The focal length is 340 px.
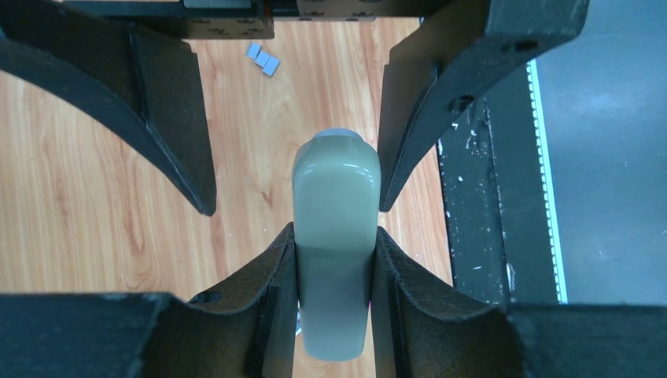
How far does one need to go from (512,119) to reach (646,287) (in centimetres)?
25.5

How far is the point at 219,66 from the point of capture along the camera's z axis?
0.399 m

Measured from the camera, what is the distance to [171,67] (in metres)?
0.125

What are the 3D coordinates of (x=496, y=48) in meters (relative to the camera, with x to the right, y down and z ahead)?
(0.035, -0.032, 0.075)

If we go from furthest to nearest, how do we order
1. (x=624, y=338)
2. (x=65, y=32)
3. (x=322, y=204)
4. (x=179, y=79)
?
(x=179, y=79) → (x=322, y=204) → (x=65, y=32) → (x=624, y=338)

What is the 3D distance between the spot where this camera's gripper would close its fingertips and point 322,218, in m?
0.043

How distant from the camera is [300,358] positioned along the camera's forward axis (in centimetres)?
39.3

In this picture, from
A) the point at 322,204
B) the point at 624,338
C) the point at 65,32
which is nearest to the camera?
the point at 624,338

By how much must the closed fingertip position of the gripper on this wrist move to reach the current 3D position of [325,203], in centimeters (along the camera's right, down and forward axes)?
(-0.3, -1.4, -4.5)

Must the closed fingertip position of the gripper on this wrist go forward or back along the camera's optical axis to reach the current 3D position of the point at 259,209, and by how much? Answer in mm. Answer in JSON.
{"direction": "forward", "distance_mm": 247}

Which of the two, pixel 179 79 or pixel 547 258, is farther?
pixel 547 258

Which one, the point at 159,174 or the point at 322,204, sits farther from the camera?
the point at 159,174

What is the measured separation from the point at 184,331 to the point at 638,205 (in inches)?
20.49

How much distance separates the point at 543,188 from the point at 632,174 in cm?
11.2

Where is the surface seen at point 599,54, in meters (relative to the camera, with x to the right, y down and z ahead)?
(0.313, -0.165, 0.405)

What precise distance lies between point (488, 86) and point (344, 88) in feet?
1.049

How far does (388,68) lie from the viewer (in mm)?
152

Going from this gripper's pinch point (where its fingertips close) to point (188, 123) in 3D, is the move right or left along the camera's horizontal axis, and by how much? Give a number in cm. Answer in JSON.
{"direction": "left", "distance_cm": 6.0}

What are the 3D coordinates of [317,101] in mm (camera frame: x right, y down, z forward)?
(-26, -107, 401)

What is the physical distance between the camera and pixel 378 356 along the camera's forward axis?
119 mm

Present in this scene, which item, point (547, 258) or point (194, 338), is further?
point (547, 258)

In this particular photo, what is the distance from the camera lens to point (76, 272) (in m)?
0.390

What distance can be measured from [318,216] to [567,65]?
0.438 metres

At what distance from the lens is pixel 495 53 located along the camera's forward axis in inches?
3.07

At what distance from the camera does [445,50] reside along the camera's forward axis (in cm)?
8.9

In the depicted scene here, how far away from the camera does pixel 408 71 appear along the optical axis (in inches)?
4.71

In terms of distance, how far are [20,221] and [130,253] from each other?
0.433 feet
